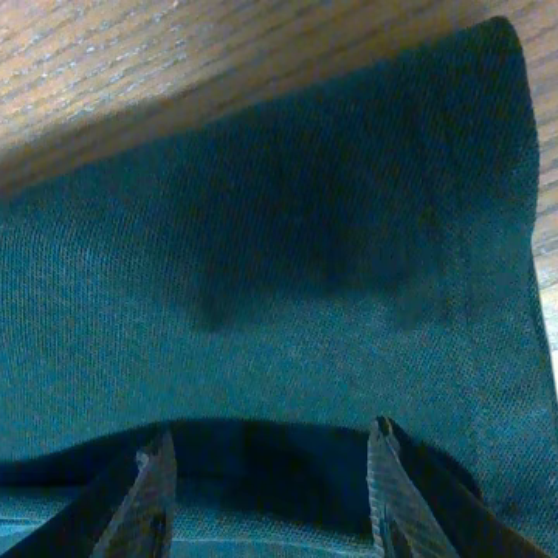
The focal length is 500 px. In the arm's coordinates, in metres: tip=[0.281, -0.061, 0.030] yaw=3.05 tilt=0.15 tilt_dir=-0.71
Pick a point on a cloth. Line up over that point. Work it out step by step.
Cloth: pixel (267, 272)
Going straight down, the gripper lands at: (286, 360)
Gap right in the picture ~ -0.005 m
Gap up in the picture ~ 0.025 m
Picture right, in the arm's axes = (cos(yaw), sin(yaw)) = (cos(3.05), sin(3.05)) = (-0.996, 0.091)
Picture up, in the arm's axes = (-sin(yaw), cos(yaw)) = (-0.091, -0.996)
Move = gap right * picture right + gap up * picture up = -0.005 * (-0.996, 0.091) + 0.025 * (-0.091, -0.996) = (0.003, -0.025) m
Target = tip + move = (0.281, -0.061) + (0.003, -0.025) = (0.284, -0.086) m
Distance to move = sqrt(0.003**2 + (-0.025)**2) = 0.025 m
Lined up before the move (within 0.02 m)? 0.025 >= 0.02, so no
